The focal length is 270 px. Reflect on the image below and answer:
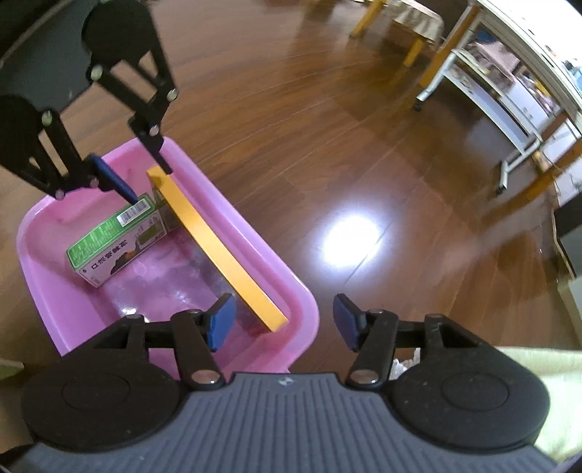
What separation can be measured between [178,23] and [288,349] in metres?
1.44

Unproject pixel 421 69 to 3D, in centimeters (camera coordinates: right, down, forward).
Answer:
(89.3, -105.5, 138.4)

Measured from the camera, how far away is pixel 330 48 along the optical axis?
3.714ft

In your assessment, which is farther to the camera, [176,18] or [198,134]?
[176,18]

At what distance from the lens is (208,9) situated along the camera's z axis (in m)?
1.10

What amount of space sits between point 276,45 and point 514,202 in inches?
54.45

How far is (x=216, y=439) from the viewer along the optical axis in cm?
3.6

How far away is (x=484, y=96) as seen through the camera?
955 millimetres

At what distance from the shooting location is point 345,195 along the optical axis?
0.69 metres

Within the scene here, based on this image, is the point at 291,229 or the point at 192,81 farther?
the point at 192,81

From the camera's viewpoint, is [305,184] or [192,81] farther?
[192,81]

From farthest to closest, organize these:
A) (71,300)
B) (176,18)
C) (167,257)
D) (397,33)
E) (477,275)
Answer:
(397,33) → (176,18) → (477,275) → (167,257) → (71,300)

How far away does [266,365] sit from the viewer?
169 mm

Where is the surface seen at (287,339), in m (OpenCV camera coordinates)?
(0.002, 0.078, 0.183)

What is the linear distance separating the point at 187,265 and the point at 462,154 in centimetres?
121.8

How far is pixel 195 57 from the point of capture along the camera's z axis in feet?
2.73

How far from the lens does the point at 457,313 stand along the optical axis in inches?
24.24

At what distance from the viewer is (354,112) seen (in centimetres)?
88.3

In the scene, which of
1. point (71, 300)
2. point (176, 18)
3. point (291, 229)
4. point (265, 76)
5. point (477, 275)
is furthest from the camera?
point (176, 18)

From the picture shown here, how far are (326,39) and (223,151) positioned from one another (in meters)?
1.05

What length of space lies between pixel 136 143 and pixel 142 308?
178mm

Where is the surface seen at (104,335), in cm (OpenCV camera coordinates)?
(-5.5, 3.2, 6.5)

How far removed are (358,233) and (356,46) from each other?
1241 millimetres
